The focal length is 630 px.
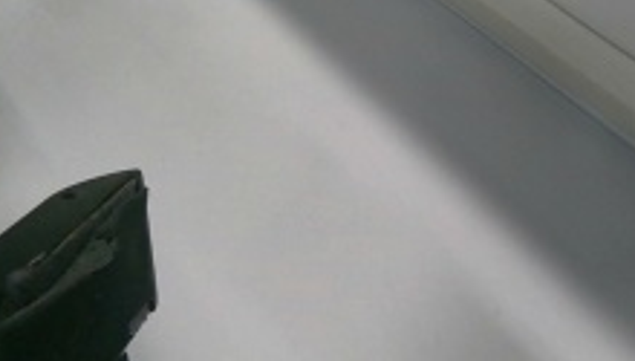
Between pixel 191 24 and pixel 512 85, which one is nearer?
pixel 512 85

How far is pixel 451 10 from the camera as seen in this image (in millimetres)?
205

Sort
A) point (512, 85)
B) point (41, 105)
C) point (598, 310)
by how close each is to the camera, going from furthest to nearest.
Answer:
point (41, 105) → point (512, 85) → point (598, 310)

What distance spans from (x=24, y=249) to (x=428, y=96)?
13.7 centimetres

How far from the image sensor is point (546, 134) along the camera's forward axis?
6.85 inches

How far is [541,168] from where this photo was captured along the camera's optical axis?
6.64 inches

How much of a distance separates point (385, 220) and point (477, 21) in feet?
0.239

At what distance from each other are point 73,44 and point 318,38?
0.086 metres

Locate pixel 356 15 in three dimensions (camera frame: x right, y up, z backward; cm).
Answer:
(1.4, 5.6, -21.2)

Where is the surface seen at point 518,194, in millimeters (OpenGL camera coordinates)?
(55, -4, -166)

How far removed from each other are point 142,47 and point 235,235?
3.30 inches

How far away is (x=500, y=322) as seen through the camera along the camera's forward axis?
0.487 feet

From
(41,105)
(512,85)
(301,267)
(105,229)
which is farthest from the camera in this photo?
(41,105)

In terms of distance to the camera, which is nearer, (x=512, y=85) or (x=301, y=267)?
(x=301, y=267)

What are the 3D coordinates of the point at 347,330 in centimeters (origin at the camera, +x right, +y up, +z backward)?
(0.8, -3.7, -15.4)

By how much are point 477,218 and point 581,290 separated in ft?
0.104

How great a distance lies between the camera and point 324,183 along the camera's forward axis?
178 millimetres

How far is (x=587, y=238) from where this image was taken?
156 millimetres

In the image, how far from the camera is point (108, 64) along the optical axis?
0.712 ft

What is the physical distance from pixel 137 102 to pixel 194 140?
0.027 metres

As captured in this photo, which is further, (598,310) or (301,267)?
(301,267)

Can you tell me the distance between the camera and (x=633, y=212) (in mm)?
157

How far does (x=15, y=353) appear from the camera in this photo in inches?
2.61
